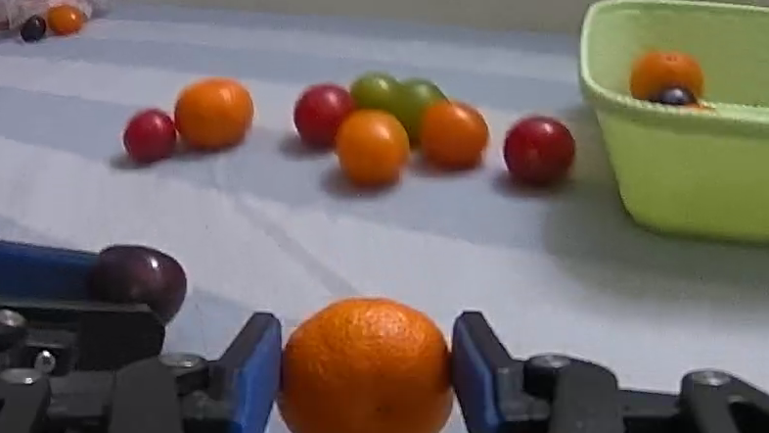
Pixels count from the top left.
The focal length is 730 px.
Measuring how far the tangerine seen at [212, 112] is from the small orange fruit seen at [668, 74], with the tape's end hooked on the small orange fruit seen at [668, 74], which way does the tape run across the photo: left or right?
left

If the photo were rotated 180 degrees, which side of the small orange fruit seen at [668, 74] would the tangerine seen at [212, 112] be on, right or left?
right

Which way should a virtual pan shift the view, left or right, so that the red tomato seen at [539, 149] drifts toward the centre?
right

To shove the red tomato seen at [539, 149] toward the middle of the image, which side of it do you press on, left or right?
right

